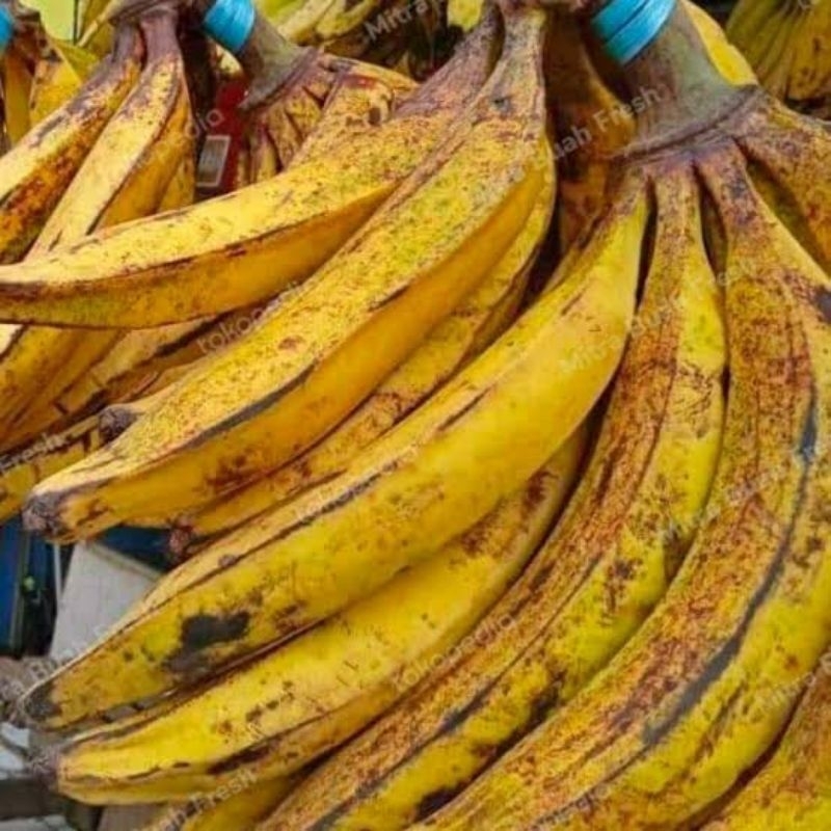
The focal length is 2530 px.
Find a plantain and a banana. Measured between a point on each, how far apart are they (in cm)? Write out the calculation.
Plantain: at (322, 668), depth ≈ 88.8 cm
Banana: at (380, 493), depth ≈ 85.7 cm
Difference across the image ≈ 6.6 cm
Depth difference = 88.8 − 85.7 = 3.1 cm
Distance = √(difference across the image² + depth difference²) = √(6.6² + 3.1²) = 7.3 cm
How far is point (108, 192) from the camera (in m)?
1.057
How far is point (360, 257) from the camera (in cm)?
90.3
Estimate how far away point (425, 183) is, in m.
0.917
